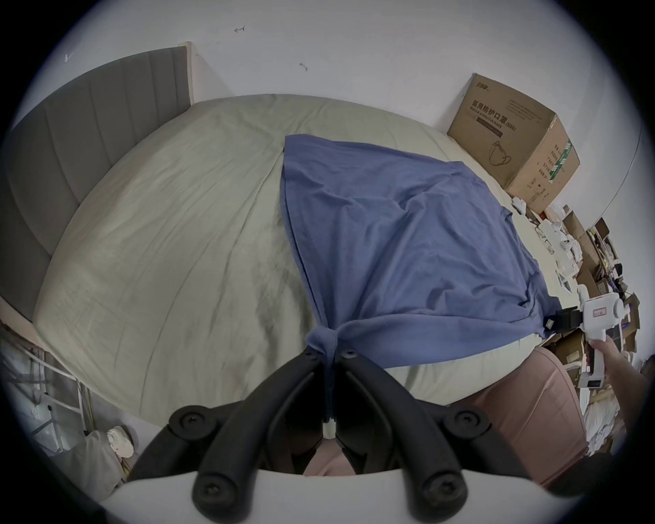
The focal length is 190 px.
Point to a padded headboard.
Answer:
(88,142)

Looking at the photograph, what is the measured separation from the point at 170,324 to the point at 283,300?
122 millimetres

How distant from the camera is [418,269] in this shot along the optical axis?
235 mm

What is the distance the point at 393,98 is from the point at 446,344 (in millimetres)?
1167

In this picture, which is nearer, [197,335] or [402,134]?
[197,335]

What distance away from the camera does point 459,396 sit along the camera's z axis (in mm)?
151

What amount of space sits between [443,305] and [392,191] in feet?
0.687

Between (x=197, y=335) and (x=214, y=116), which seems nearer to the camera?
(x=197, y=335)

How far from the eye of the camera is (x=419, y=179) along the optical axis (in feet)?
1.192

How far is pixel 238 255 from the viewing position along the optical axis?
20.2cm

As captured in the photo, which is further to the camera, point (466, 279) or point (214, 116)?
point (214, 116)

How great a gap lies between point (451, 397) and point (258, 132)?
603mm

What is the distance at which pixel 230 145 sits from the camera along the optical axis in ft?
1.099

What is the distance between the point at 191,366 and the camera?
132 mm

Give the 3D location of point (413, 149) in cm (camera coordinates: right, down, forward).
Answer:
(26.5, -34.9, 49.2)

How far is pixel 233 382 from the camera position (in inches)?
5.29

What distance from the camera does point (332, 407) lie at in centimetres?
8.9

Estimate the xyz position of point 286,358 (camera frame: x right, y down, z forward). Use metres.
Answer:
(-0.036, 0.084, 0.156)
